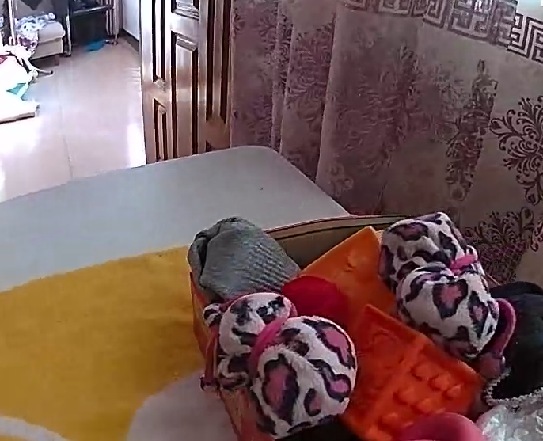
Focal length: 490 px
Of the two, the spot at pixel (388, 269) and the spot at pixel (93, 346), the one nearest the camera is the spot at pixel (388, 269).
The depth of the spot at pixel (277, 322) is 208 millimetres.
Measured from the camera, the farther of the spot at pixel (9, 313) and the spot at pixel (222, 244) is the spot at pixel (9, 313).
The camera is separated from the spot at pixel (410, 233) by 238 millimetres.
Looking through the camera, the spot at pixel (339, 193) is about 502 millimetres away.
